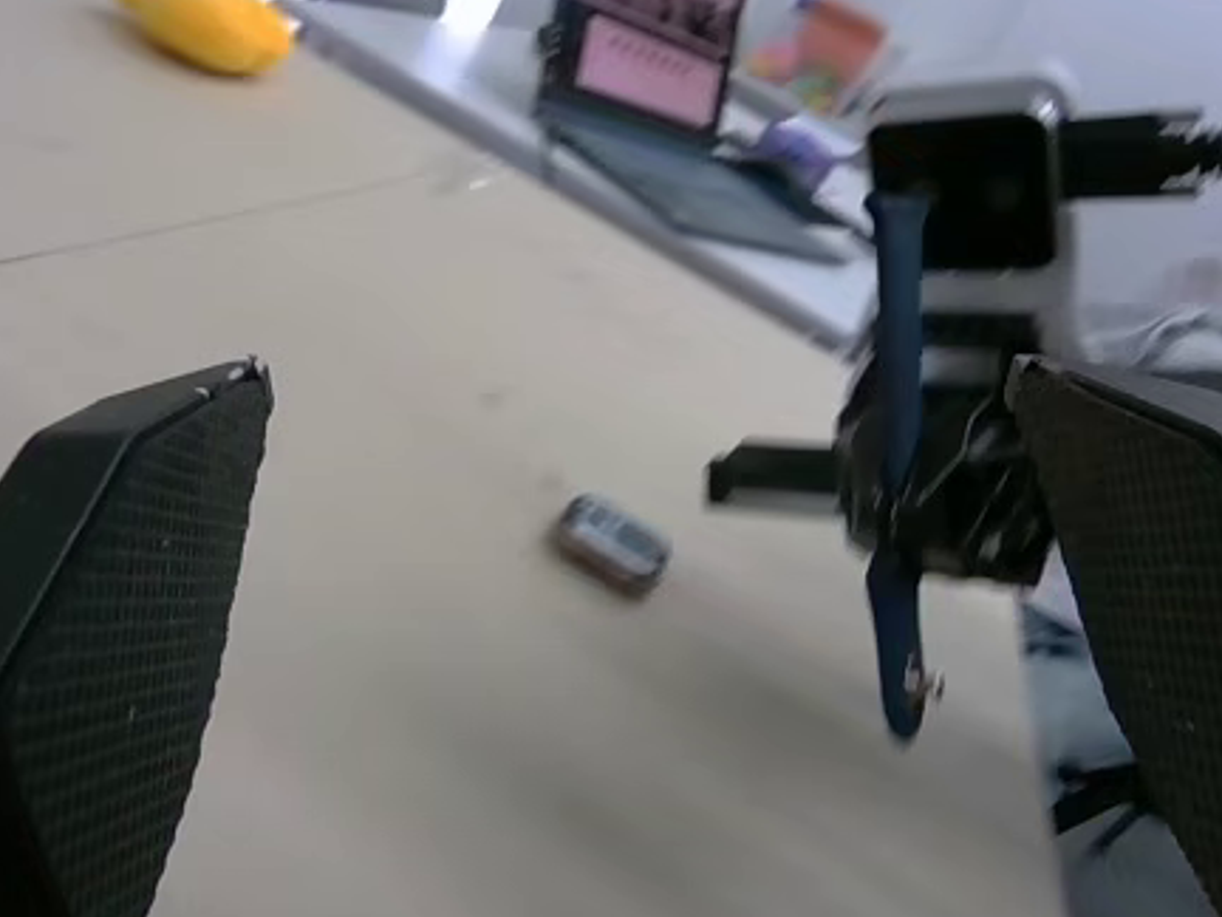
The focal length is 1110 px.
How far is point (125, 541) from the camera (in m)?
0.071
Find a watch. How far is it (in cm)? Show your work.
Position in the image: (615, 539)
Edges: (561, 514), (659, 576)
Apparent span = sqrt((659 - 561)**2 + (576 - 514)**2) = 116 px
Actual span ~ 3.8 cm
Distance from the camera = focal length * actual span / apparent span = 1110 * 3.8 / 116 = 36.4 cm
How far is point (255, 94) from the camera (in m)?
0.623
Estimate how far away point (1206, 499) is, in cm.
7.4
